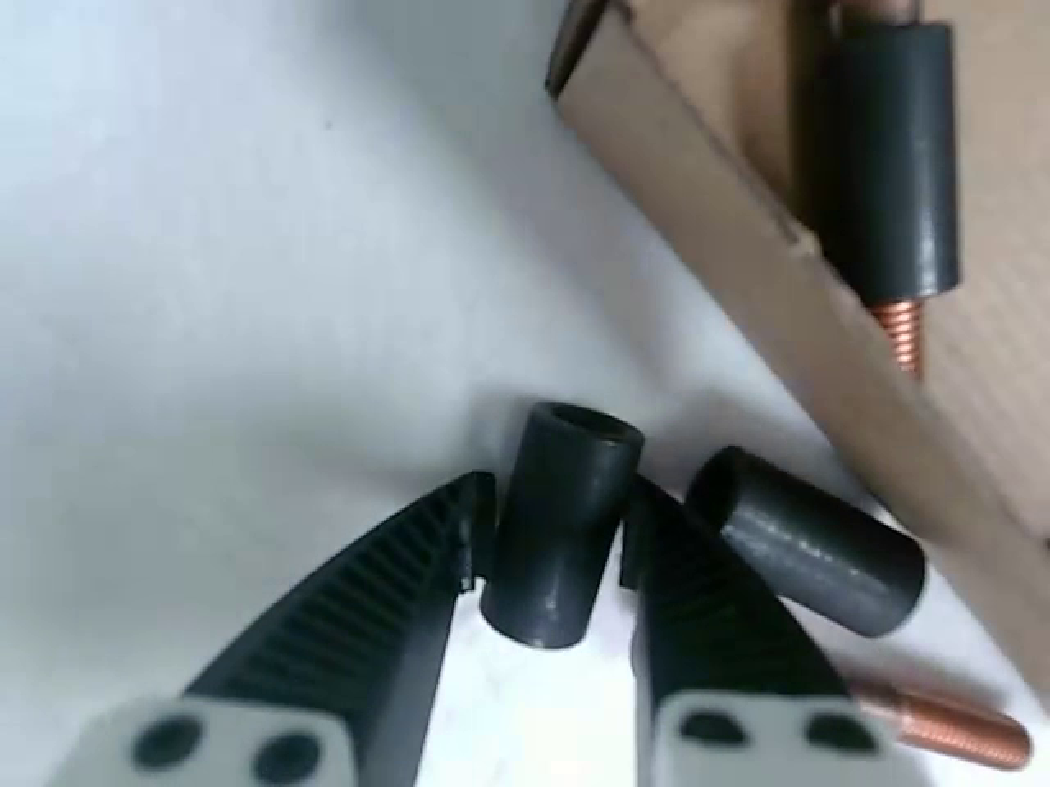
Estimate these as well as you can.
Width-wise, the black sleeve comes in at 1.9cm.
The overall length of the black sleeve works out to 4.4cm.
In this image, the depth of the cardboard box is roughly 10.5cm.
